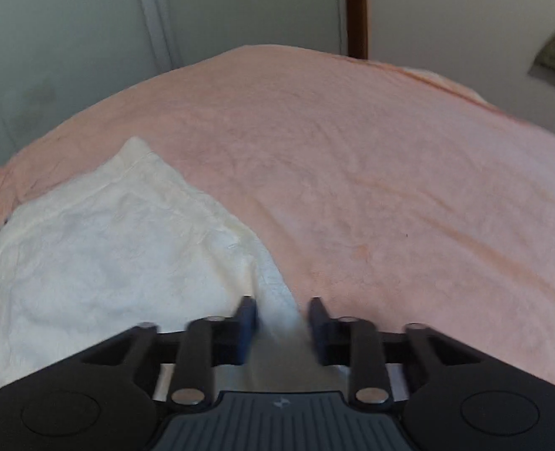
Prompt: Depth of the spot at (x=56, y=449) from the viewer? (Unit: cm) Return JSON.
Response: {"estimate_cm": 3.3}

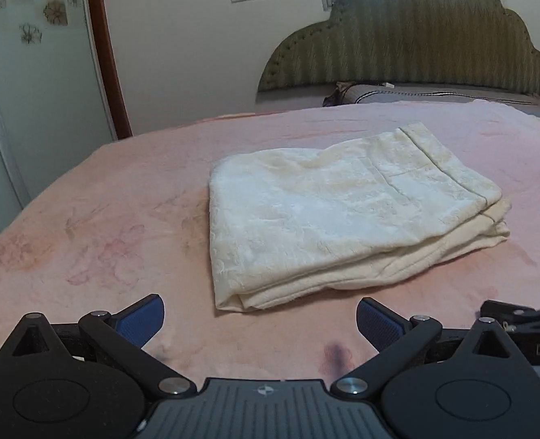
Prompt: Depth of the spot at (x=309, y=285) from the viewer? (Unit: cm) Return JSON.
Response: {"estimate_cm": 19.4}

